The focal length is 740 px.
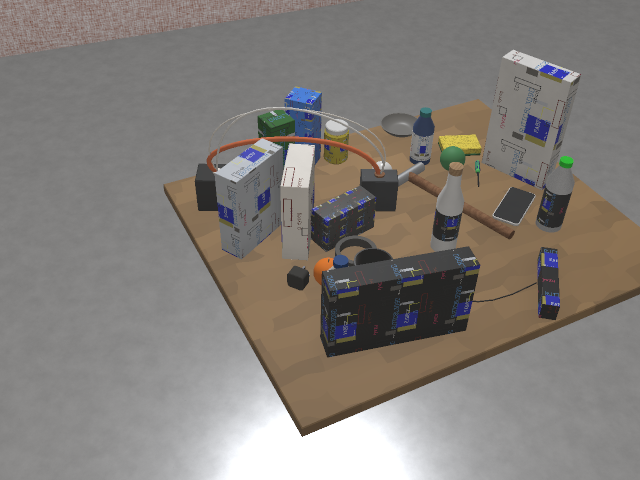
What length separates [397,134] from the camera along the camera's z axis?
205.3cm

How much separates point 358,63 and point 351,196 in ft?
7.998

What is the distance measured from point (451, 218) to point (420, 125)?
1.190 ft

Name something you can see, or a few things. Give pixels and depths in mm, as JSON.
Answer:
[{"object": "jar", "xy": [336, 135], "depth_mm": 1922}, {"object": "sponge", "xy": [461, 142], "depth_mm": 2031}]

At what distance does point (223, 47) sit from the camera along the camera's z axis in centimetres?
412.4

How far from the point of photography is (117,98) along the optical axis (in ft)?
12.139

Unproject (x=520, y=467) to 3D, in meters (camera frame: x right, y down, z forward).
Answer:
(0.591, 0.671, 2.182)

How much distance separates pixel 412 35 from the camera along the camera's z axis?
4.272m

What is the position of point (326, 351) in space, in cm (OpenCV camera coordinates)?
(1.3, 22.4, 148.5)

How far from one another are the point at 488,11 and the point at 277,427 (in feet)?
10.555

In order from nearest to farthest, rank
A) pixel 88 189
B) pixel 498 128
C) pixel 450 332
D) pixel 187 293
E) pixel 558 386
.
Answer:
pixel 450 332, pixel 498 128, pixel 558 386, pixel 187 293, pixel 88 189

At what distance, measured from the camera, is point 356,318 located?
143.2 cm

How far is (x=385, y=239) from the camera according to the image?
176.2 cm

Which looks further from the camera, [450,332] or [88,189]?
[88,189]

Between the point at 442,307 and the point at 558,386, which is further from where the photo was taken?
the point at 558,386

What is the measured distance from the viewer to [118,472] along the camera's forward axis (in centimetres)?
214.9

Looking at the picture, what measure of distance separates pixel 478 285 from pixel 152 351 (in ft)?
4.171

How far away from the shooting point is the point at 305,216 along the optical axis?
1.615 m
